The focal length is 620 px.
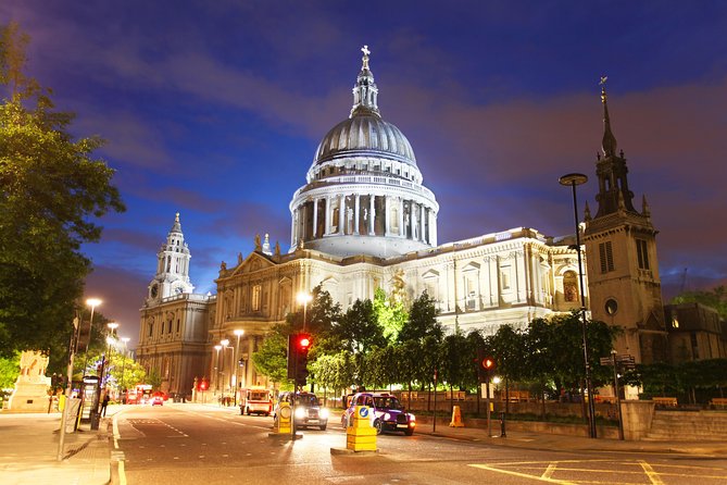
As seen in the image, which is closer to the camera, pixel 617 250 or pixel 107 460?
pixel 107 460

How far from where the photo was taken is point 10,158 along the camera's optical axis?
62.2ft

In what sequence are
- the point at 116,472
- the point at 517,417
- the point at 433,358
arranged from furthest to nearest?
the point at 433,358 → the point at 517,417 → the point at 116,472

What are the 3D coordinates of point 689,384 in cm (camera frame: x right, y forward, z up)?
(1894, 3619, -824)

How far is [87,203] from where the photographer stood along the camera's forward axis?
2239 centimetres

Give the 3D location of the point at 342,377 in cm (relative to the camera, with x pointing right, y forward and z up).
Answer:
(-162, 4894, -1063)

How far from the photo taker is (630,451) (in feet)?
70.0

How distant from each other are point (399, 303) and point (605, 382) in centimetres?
3992

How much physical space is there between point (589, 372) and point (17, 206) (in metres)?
23.2

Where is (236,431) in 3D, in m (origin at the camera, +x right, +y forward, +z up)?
(-5.78, 28.30, -8.56)

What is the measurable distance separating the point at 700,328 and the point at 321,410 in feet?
112

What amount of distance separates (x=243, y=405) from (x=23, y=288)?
89.2ft

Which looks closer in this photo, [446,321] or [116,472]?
[116,472]

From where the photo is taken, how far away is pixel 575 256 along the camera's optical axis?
69.6m

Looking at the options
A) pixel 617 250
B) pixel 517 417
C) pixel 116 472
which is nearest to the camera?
pixel 116 472

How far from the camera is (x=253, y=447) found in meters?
20.5

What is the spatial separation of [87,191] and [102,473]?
1177 centimetres

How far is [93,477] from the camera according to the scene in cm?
1305

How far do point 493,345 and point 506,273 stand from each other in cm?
3572

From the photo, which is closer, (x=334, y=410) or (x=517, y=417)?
(x=517, y=417)

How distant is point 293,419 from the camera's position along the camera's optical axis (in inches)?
904

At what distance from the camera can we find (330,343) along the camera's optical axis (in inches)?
2223

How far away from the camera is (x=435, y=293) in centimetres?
7819
